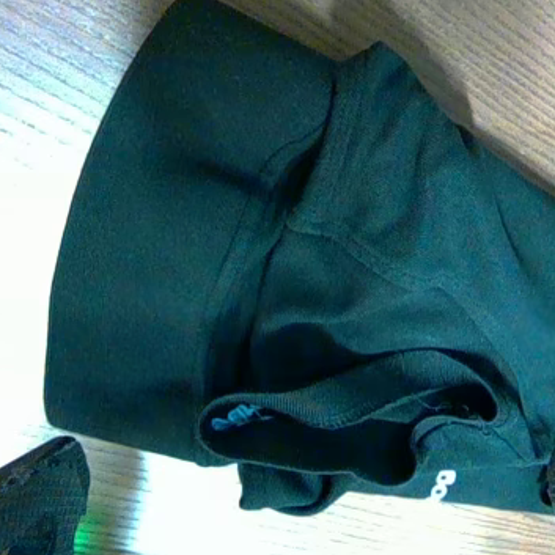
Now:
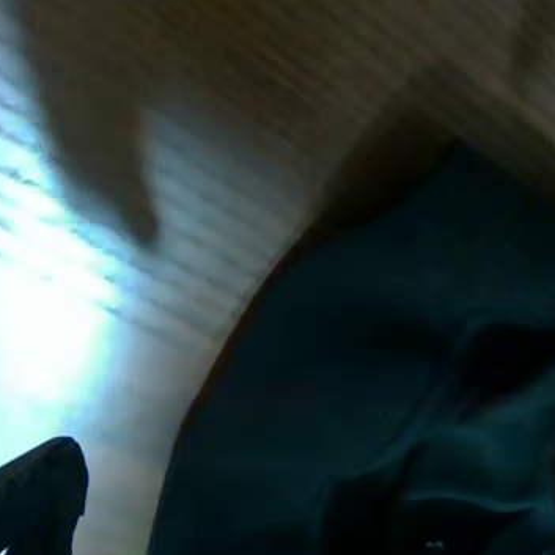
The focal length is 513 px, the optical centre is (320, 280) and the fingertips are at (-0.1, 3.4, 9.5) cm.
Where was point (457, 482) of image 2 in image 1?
[299, 305]
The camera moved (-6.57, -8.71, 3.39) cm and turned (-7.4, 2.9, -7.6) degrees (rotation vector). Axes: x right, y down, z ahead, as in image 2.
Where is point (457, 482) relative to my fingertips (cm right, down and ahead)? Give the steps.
In image 1: (299, 305)
Lens distortion: small
Corrected for the turn = (299, 305) rotated by (7.4, -2.9, 7.6) degrees = (274, 234)
Shift in y = 234 - 482 = -248 px
Pixels from centre = 234 - 280 = -46 px
Depth = (focal length * move down - pixels from centre * move ahead) / shift = (513 * (-8.71) - (-46) * 3.39) / (-248) = (-4468.23 - (-155.94)) / (-248) = -4312.29 / (-248) = 17.4 cm
Right of the camera = (x - centre x) * depth / focal length = (457 - 320) * 17.4 / 513 = 4.6 cm
Down from the camera = (y - centre y) * depth / focal length = (482 - 280) * 17.4 / 513 = 6.9 cm
From the fingertips = (right, down, depth) - fingertips = (4.6, 6.9, 17.4) - (-0.1, 3.4, 9.5) = (4.7, 3.5, 7.9) cm
Between the fingers? no
